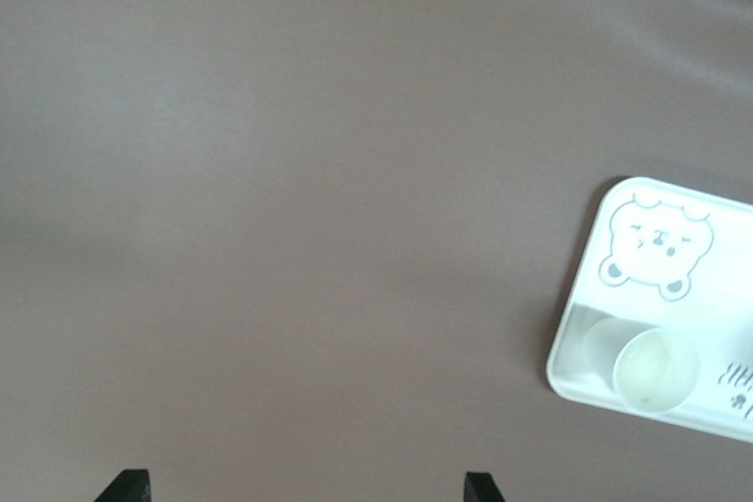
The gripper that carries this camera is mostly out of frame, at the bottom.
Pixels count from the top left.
| alignment offset from the gripper axis to the tray at (667, 333) | Right by 29.1 cm and up by 0.7 cm |
| axial distance tip to the cup at (648, 362) | 29.2 cm |
| the cup at (648, 362) left-right relation to gripper | Right |
| axial distance tip to the tray at (667, 333) | 29.2 cm |
